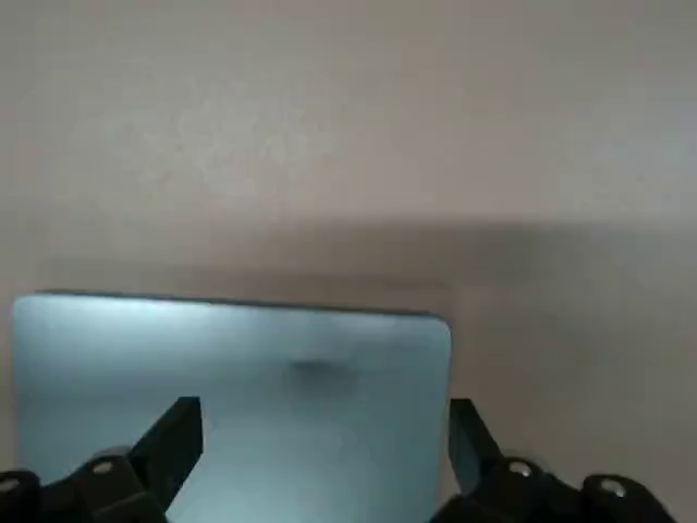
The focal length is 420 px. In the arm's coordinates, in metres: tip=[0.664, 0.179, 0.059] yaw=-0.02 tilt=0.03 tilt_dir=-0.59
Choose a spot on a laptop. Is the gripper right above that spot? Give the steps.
Laptop: pixel (322, 402)
Going straight down, the gripper lands at: (332, 354)
Error right in the image ≈ -0.004 m
Error up in the image ≈ -0.025 m
Image right, in the arm's axes = (cos(yaw), sin(yaw)) = (cos(-0.02), sin(-0.02)) = (1.000, -0.020)
Image up, in the arm's axes = (-sin(yaw), cos(yaw)) = (0.020, 1.000)
Move = error right · image right + error up · image up = -0.004 · (1.000, -0.020) + (-0.025) · (0.020, 1.000) = (-0.005, -0.025) m
Target = tip + move = (0.664, 0.179) + (-0.005, -0.025) = (0.659, 0.154) m
Distance to move = √((-0.005)² + (-0.025)²) = 0.025 m
Lined up (within 0.02 m)? 0.025 ≥ 0.02, so no
